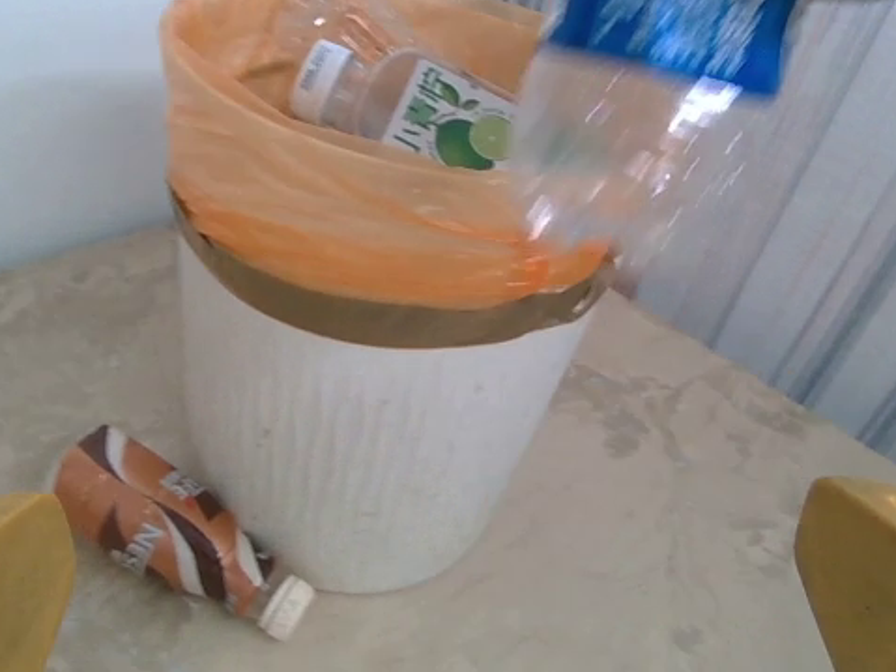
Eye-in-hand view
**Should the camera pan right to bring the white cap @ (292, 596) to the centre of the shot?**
no

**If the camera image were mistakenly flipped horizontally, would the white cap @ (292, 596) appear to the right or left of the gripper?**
right

